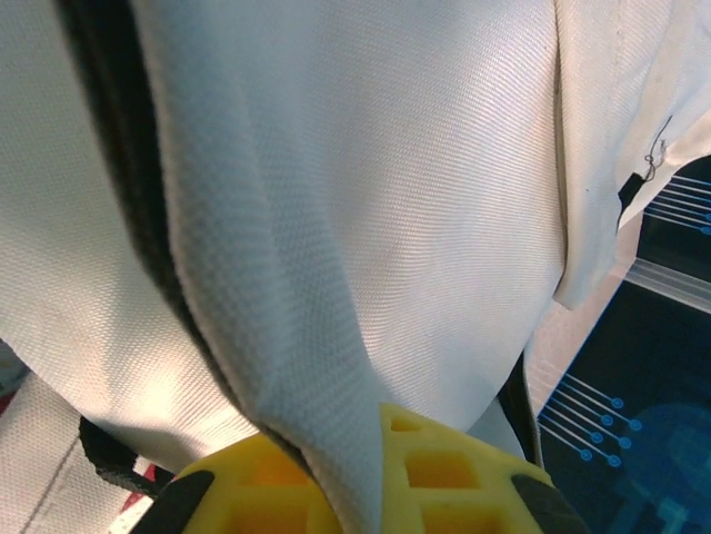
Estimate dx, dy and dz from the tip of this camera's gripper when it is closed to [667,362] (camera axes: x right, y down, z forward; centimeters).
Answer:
(56.6, 14.0, 68.5)

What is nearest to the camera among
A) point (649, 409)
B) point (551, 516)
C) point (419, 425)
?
point (551, 516)

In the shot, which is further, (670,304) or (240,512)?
(670,304)

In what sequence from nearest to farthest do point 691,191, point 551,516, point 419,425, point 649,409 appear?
point 551,516
point 419,425
point 691,191
point 649,409

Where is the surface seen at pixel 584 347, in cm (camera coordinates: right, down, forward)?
(45.1, 16.0, 84.4)

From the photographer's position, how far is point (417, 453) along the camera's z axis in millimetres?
70

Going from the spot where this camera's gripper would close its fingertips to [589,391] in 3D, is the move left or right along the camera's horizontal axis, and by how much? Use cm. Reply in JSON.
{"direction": "right", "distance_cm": 43.9}

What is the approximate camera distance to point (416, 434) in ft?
0.245

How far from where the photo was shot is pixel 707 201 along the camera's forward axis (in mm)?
633

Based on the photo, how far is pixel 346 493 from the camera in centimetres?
5.6

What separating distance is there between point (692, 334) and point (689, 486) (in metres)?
0.260

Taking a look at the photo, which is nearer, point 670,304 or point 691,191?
point 691,191

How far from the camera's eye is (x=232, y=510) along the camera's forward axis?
57 millimetres

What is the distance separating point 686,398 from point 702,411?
1.07 inches

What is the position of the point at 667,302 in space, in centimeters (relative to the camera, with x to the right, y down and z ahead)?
(59.8, 6.8, 82.1)

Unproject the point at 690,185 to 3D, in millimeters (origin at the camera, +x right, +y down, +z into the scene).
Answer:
(491, -119, 627)

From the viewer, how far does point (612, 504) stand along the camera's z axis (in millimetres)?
716

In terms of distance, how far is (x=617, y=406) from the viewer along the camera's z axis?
30.60 inches

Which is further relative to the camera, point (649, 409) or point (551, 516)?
point (649, 409)

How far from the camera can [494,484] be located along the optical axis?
0.198ft

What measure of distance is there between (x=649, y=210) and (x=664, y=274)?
17.4cm

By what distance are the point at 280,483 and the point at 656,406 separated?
2.952ft

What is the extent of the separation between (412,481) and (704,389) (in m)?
0.909

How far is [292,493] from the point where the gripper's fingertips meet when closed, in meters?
0.036

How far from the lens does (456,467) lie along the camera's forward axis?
70mm

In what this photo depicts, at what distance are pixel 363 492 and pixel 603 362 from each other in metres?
0.910

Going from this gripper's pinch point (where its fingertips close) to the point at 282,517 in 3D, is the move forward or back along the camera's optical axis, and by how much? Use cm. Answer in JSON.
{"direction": "back", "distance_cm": 3.4}
